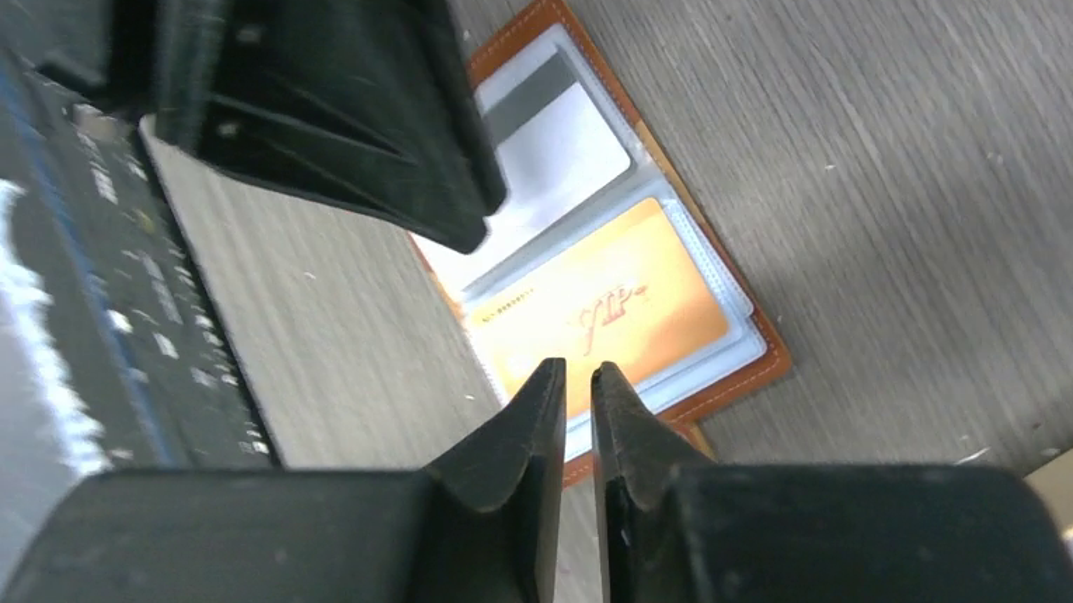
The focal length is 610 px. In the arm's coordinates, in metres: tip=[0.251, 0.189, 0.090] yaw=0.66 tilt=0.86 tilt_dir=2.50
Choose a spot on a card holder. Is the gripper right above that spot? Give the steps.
Card holder: at (605, 236)
Going straight down, the gripper lands at: (632, 342)
Gap right in the picture ≈ -0.010 m
Gap up in the picture ≈ 0.037 m
Picture right, in the arm's axes = (cos(yaw), sin(yaw)) = (cos(0.66), sin(0.66)) = (0.790, 0.613)
Picture up, in the arm's axes = (-sin(yaw), cos(yaw)) = (-0.613, 0.790)
Move = gap right × picture right + gap up × picture up = -0.010 × (0.790, 0.613) + 0.037 × (-0.613, 0.790) = (-0.031, 0.023) m
New position = tip + move = (0.251, 0.189) + (-0.031, 0.023) = (0.220, 0.212) m
Distance to move = √((-0.031)² + 0.023²) = 0.039 m
Lined up (within 0.02 m)? 0.039 ≥ 0.02, so no
